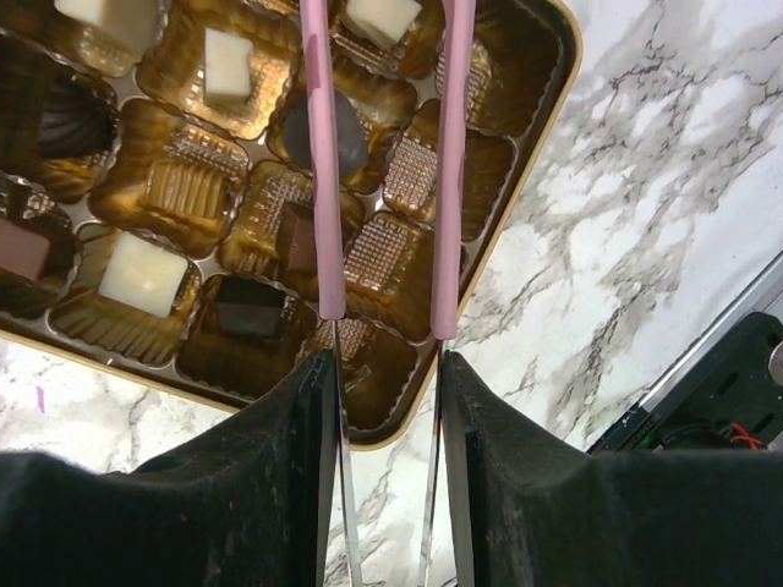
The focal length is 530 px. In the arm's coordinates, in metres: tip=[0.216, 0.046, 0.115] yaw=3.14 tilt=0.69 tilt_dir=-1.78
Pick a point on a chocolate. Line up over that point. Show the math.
Chocolate: at (11, 250)
Spot straight below the gripper: (363, 298)
Offset right in the image ~ -0.124 m
Offset up in the image ~ 0.030 m
Image right, in the arm's axes = (cos(yaw), sin(yaw)) = (cos(3.14), sin(3.14)) = (-1.000, 0.002)
Image up, in the arm's axes = (-sin(yaw), cos(yaw)) = (-0.002, -1.000)
Move = offset right * image right + offset up * image up = -0.124 * (-1.000, 0.002) + 0.030 * (-0.002, -1.000) = (0.124, -0.030) m
Goal = tip + move = (0.216, 0.046) + (0.124, -0.030) = (0.340, 0.016) m
Distance to move = sqrt(0.124**2 + (-0.030)**2) = 0.128 m
Lined up before the move (within 0.02 m)? 0.128 >= 0.02, so no
